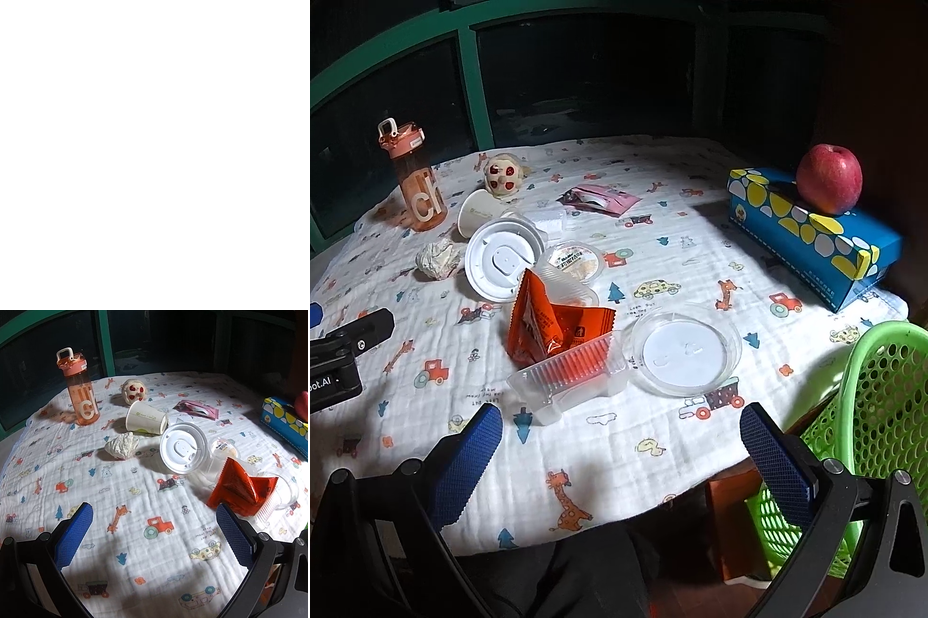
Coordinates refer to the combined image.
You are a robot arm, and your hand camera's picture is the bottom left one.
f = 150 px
estimated width of the crumpled tissue at column 122, row 447:
6 centimeters
far object the orange wrapper at column 240, row 489 vs the white cup lid at column 183, row 448:
the white cup lid
direct distance the white cup lid at column 183, row 448–the pink wrapper at column 197, row 409:
18 centimeters
the tipped paper cup at column 146, row 420 distance from lens:
33 centimeters
